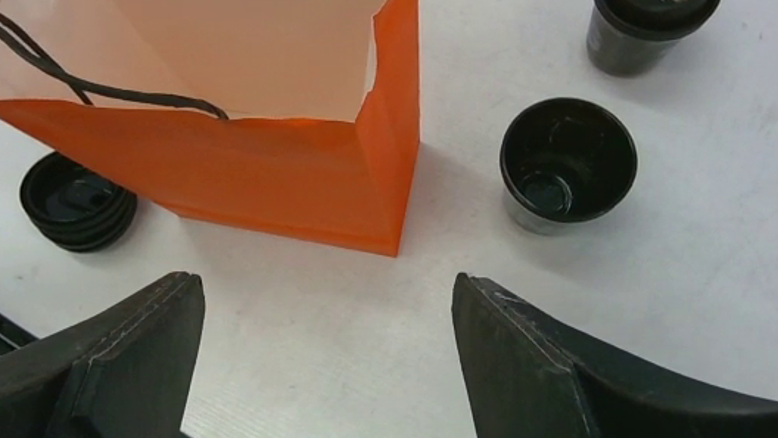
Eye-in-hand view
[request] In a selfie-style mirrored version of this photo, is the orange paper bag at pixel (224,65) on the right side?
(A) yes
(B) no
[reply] A
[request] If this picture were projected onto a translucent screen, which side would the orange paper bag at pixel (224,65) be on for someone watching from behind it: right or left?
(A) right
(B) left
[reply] A
